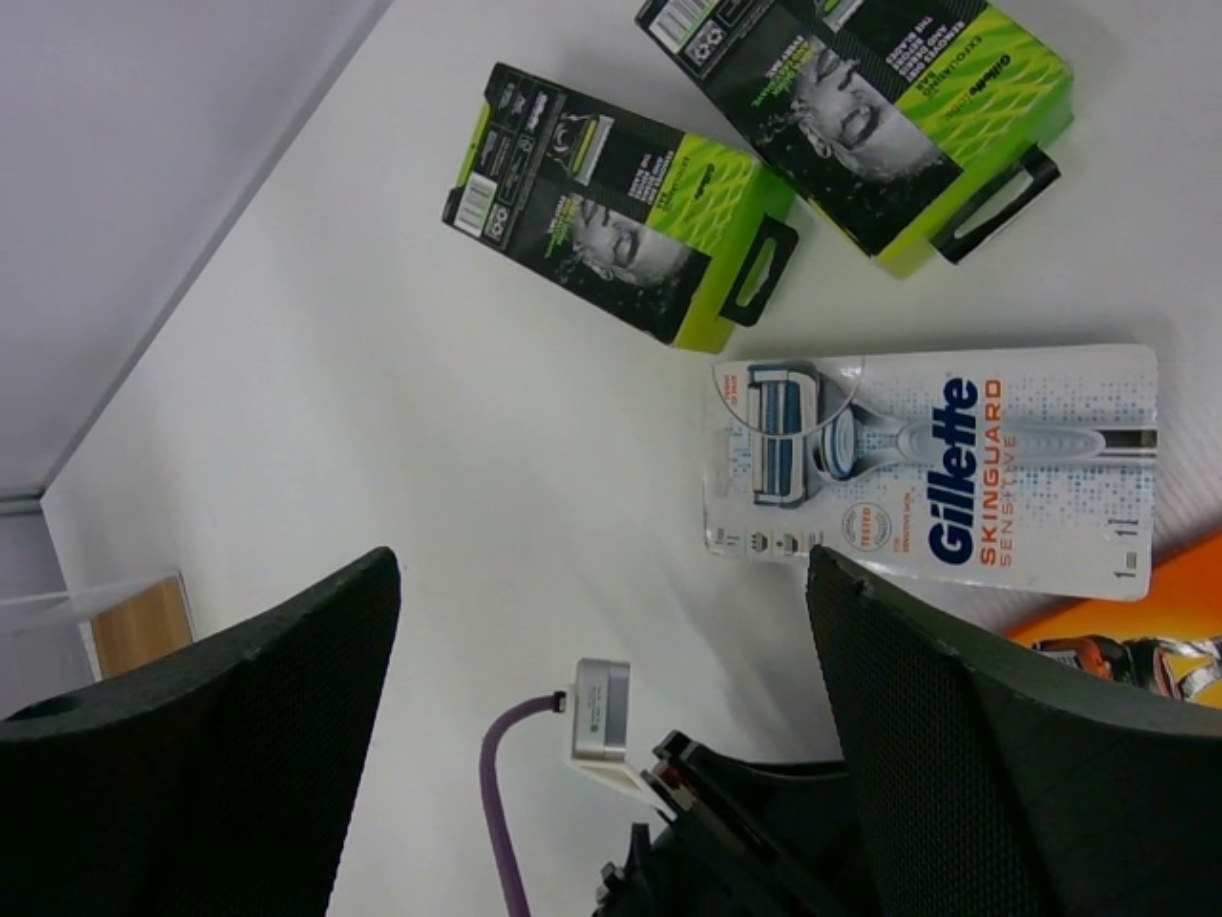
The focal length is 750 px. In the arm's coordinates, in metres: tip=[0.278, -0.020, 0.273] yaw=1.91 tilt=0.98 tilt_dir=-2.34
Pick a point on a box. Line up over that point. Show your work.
Box: at (655, 220)
Spot straight below the gripper: (884, 490)
Offset right in the image ~ -0.101 m
Offset up in the image ~ 0.133 m
Image right, in the arm's axes = (cos(yaw), sin(yaw)) = (cos(1.91), sin(1.91)) = (-0.333, 0.943)
Image up, in the arm's axes = (-sin(yaw), cos(yaw)) = (-0.943, -0.333)
Move = offset right * image right + offset up * image up = -0.101 * (-0.333, 0.943) + 0.133 * (-0.943, -0.333) = (-0.092, -0.140) m
Goal = tip + move = (0.278, -0.020) + (-0.092, -0.140) = (0.186, -0.160) m
Distance to move = sqrt((-0.092)**2 + (-0.140)**2) = 0.168 m
Lined up before moving (within 0.02 m)? 0.168 >= 0.02, so no
